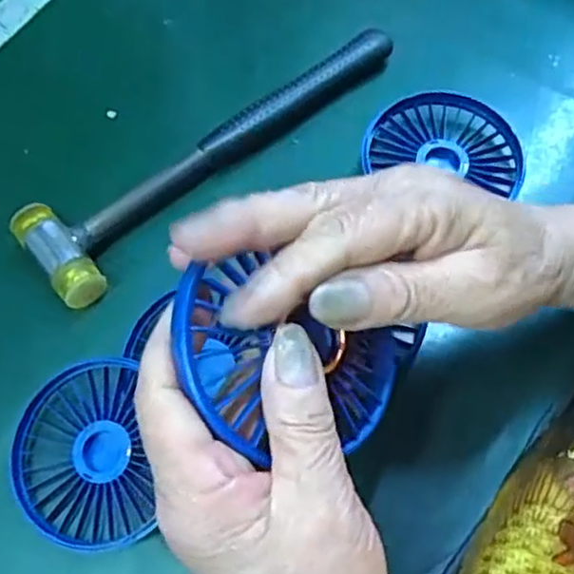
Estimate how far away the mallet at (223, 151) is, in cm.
39.7
